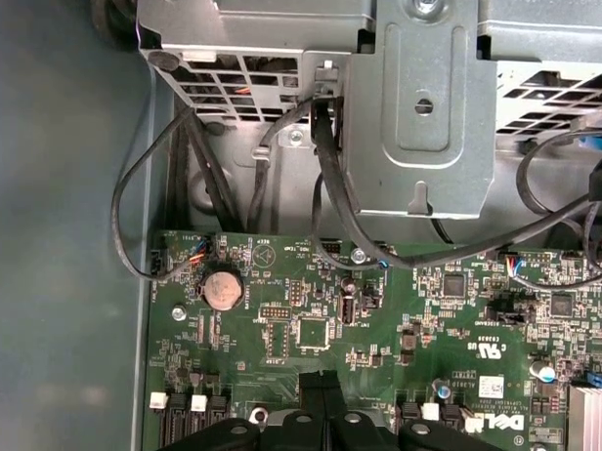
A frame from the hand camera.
The depth at point [130, 264] is 174 mm.
Relative to the camera, point [195, 294] sits at a depth of 207 mm.
Between point [331, 116] and point [285, 137], the lens is nearest to point [331, 116].
Out of point [120, 368] and point [332, 200], closest to the camera is point [332, 200].
